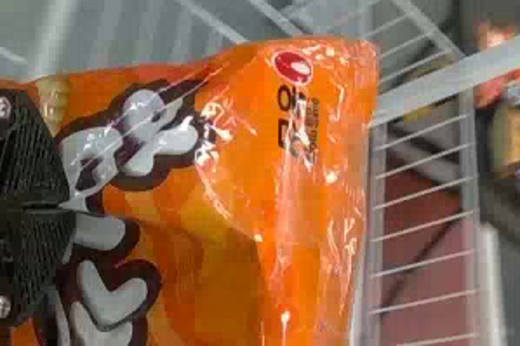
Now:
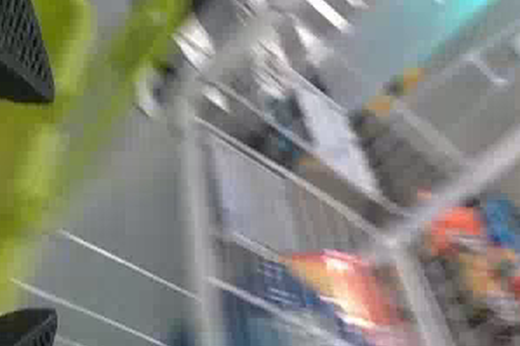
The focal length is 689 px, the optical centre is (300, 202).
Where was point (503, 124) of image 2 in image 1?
out of view
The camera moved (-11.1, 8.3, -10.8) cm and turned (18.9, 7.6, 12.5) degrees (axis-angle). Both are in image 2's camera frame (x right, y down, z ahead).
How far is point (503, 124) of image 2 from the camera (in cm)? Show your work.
In image 1: out of view, so can't triangulate
Depth ≈ 216.6 cm
